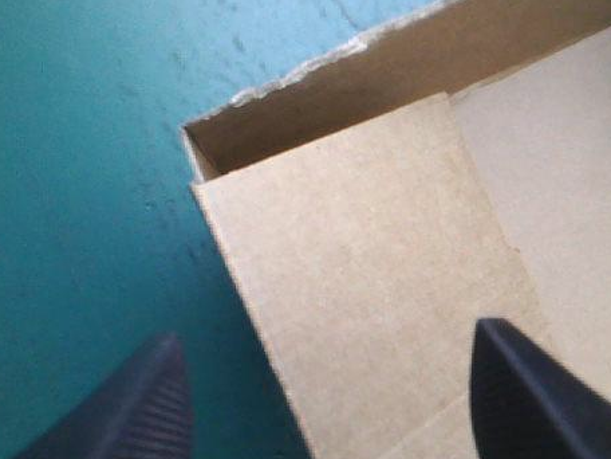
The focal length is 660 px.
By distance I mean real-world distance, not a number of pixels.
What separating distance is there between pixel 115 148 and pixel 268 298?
13.1cm

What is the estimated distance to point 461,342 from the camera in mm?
216

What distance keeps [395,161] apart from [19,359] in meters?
0.180

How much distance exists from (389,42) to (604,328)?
17.0 cm

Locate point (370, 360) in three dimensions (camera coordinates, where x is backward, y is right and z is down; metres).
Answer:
(-0.198, 0.019, 0.039)

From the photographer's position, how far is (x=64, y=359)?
0.284 m

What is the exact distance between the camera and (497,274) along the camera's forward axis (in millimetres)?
231

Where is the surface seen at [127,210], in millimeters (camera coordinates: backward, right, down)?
(-284, -75, -8)

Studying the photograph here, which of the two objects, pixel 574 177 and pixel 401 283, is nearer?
pixel 401 283

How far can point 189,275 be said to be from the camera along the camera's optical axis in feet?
0.935

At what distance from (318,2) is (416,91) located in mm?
64

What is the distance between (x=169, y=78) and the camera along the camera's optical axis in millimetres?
283

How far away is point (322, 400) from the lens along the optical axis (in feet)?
0.622

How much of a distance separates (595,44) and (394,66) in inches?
4.80

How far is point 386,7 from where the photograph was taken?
0.285 m

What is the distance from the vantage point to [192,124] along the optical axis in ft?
0.632

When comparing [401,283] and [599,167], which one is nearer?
[401,283]

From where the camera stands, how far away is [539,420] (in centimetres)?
8.7

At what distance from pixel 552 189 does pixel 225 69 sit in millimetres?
151

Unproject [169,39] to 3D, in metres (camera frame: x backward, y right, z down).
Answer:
(-0.283, -0.058, -0.082)
